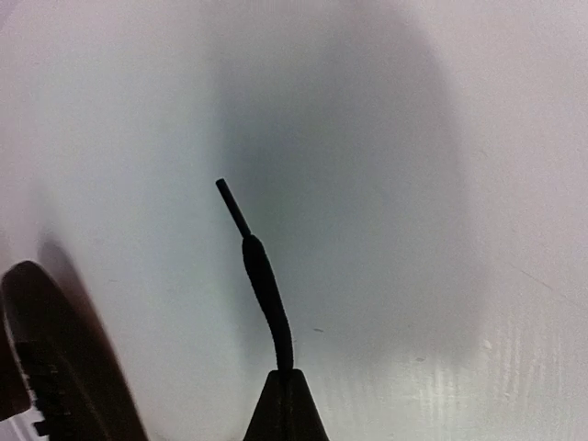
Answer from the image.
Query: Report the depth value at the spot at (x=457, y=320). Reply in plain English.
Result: The spot at (x=457, y=320) is at a depth of 0.104 metres.
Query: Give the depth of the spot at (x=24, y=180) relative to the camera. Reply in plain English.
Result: The photo places the spot at (x=24, y=180) at a depth of 0.218 metres.
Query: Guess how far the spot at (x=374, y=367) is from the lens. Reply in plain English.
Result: The photo places the spot at (x=374, y=367) at a depth of 0.118 metres.
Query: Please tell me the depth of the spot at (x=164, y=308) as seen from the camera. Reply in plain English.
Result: Judging by eye, the spot at (x=164, y=308) is 0.157 metres from the camera.
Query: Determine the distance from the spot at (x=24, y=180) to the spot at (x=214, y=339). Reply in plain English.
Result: Between the spot at (x=24, y=180) and the spot at (x=214, y=339), the distance is 0.236 metres.
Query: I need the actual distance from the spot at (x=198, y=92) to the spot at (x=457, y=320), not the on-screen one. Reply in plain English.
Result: Straight-line distance, the spot at (x=198, y=92) to the spot at (x=457, y=320): 0.148 metres.
